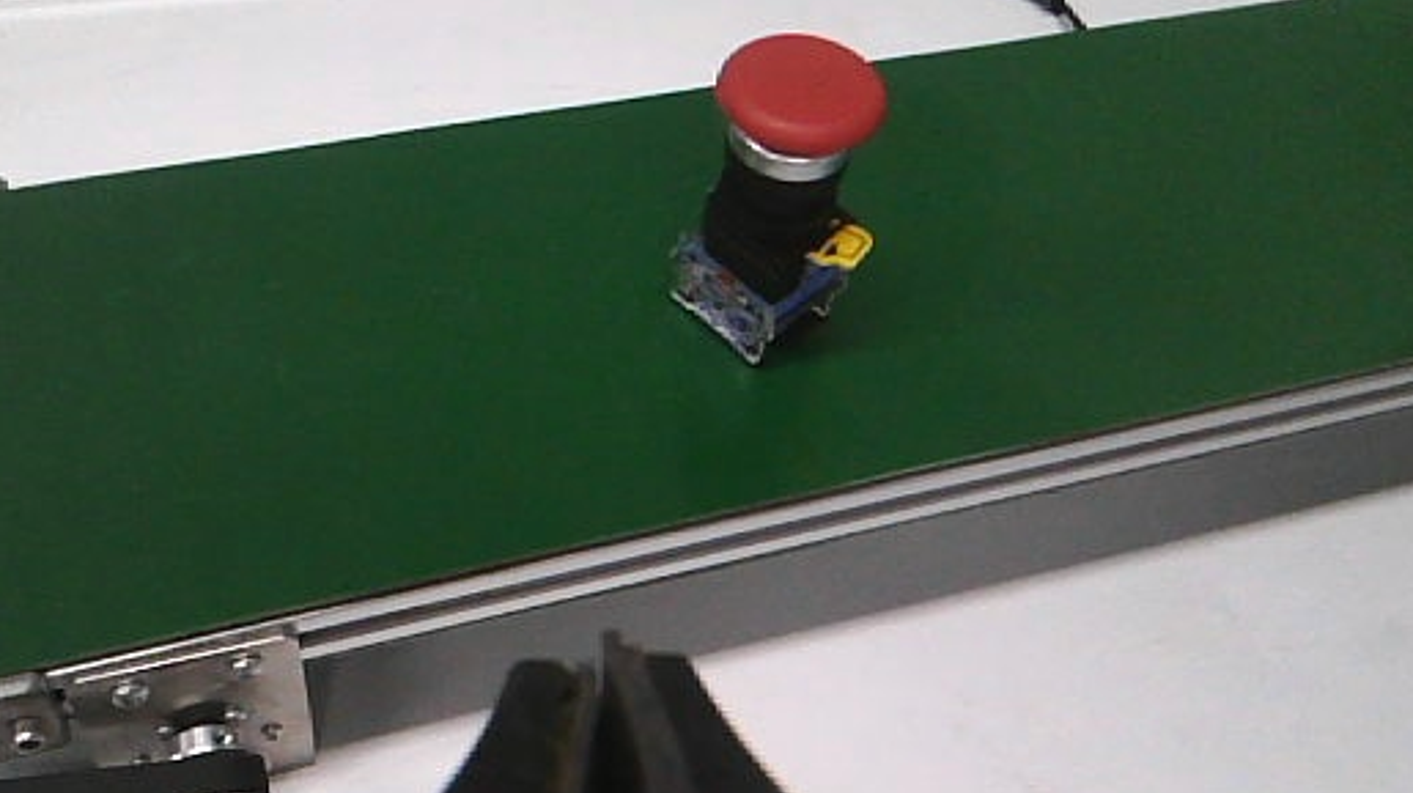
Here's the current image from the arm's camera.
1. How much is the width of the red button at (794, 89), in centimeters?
3.5 centimeters.
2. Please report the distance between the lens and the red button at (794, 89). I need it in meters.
0.283 meters.
